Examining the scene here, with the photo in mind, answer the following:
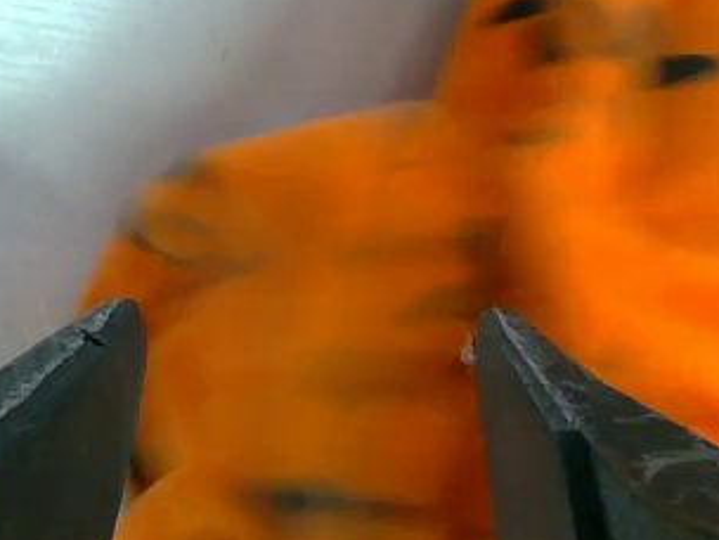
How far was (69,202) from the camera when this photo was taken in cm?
29.5

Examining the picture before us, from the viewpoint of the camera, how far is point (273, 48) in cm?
34.3

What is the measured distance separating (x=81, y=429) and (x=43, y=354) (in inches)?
0.43

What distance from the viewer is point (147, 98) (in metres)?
0.307

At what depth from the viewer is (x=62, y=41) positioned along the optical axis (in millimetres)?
281

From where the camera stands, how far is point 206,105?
1.067ft

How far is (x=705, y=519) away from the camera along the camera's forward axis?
66mm

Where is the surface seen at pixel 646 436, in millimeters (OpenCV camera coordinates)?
(29, 17, 94)

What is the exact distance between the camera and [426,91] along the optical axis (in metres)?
0.409

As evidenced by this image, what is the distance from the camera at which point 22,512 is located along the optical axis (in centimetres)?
10.1

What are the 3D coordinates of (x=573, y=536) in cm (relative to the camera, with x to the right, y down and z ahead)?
(2.0, 2.5, 9.0)

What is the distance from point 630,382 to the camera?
213 millimetres

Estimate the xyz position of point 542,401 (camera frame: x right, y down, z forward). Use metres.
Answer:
(0.020, 0.014, 0.104)

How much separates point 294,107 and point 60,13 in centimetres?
10.4

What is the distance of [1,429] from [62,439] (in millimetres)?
18
